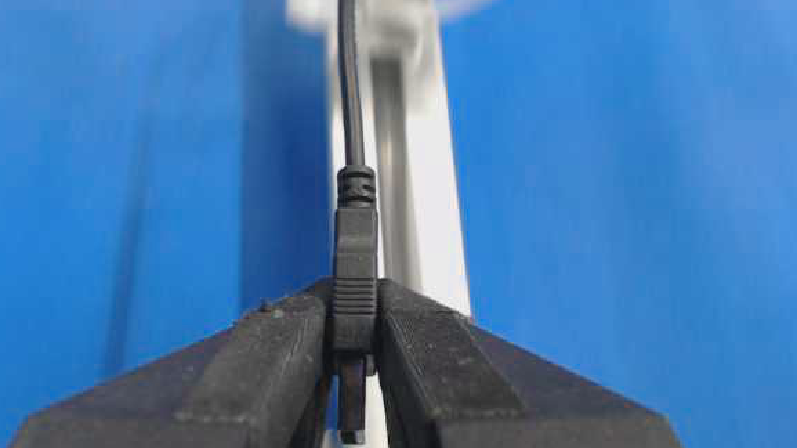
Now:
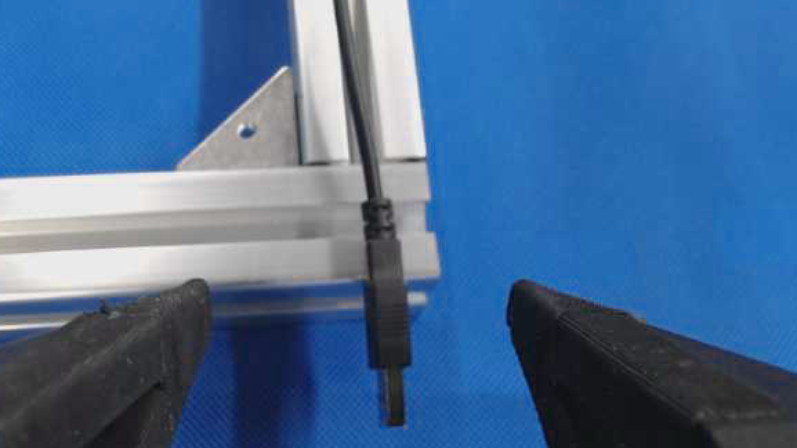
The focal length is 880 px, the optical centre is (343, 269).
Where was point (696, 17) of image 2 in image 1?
out of view
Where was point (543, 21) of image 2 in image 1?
[642, 354]
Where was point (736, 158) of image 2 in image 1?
out of view
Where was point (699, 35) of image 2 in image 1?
out of view
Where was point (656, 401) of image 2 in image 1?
on the gripper
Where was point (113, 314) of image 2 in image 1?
on the gripper
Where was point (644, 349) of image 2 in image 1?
on the gripper
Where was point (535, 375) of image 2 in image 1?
on the gripper
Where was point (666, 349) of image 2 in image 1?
on the gripper
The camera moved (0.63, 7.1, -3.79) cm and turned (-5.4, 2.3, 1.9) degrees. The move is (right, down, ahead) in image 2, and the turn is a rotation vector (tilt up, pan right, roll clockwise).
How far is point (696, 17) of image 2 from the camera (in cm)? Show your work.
Same point in image 1: out of view, so can't triangulate
Depth ≈ 26.4 cm
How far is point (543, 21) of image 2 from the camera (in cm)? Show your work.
Same point in image 1: (642, 354)
Lens distortion: small
Corrected for the turn = (642, 354) rotated by (5.4, -2.3, -1.9) degrees = (603, 261)
Parallax in y = 261 - 21 = 240 px
Pixels from centre = 261 - 269 = -8 px
Depth = (focal length × move down - pixels from centre × move ahead) / parallax = (880 × 7.1 - (-8) × (-3.79)) / 240 = (6248 - 30.32) / 240 = 6217.68 / 240 = 25.9 cm
